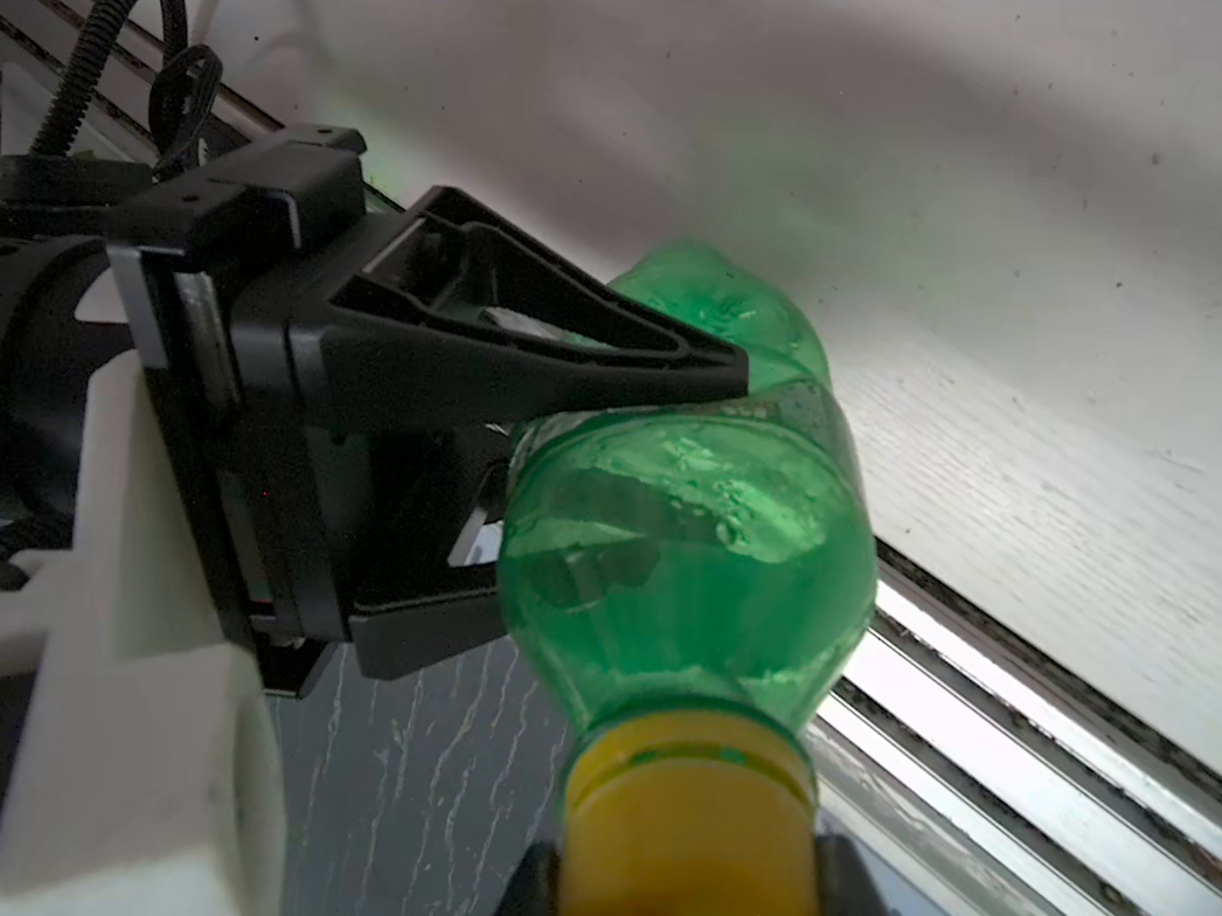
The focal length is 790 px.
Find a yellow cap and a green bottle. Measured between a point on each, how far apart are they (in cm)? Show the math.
Yellow cap: pixel (689, 872), depth ~ 8.1 cm
Green bottle: pixel (689, 536), depth ~ 12.1 cm
Difference in the image plane ~ 2.7 cm
Depth difference = 12.1 - 8.1 = 4.0 cm
Straight-line distance = sqrt(difference in the image plane**2 + depth difference**2) = sqrt(2.7**2 + 4.0**2) = 4.8 cm
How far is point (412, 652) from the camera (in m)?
0.16
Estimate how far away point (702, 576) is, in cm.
11.6
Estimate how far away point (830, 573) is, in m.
0.13
